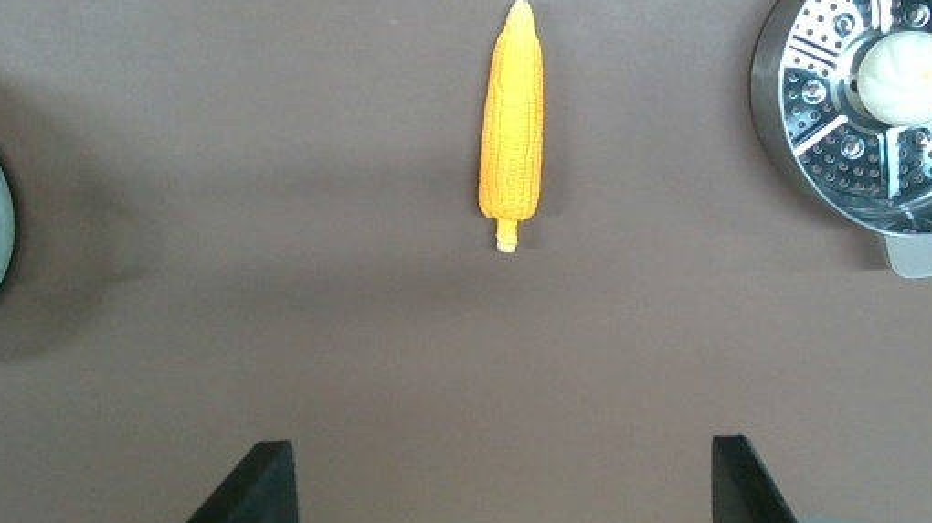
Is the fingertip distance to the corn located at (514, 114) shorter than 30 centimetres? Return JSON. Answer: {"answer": false}
